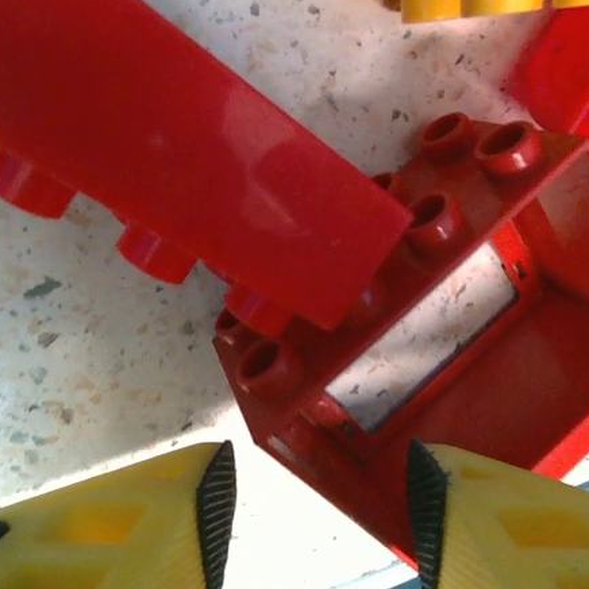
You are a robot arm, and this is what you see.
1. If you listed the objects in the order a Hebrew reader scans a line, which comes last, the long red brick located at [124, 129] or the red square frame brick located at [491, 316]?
the long red brick
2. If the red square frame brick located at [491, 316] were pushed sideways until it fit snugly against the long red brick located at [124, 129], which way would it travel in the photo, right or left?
left
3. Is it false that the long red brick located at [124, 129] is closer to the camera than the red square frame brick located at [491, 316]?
no
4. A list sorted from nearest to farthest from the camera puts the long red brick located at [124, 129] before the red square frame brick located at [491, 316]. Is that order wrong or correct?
correct
